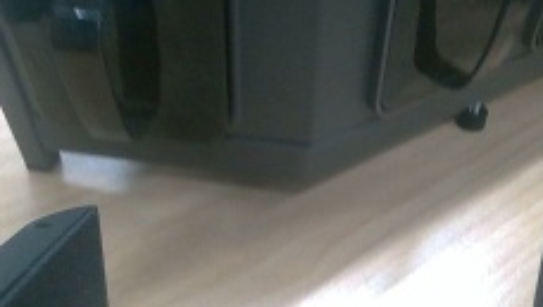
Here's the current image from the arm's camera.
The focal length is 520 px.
The image puts the surface at (298, 279) at a depth of 19.7 centimetres.
The surface at (158, 265) and the surface at (453, 217) are 12.8 centimetres apart.
The direct distance between the surface at (439, 210) and the surface at (353, 239) works out to 4.5 centimetres.
In the real scene, the surface at (298, 279) and the surface at (270, 279) are separated by 1.1 centimetres, point to point.
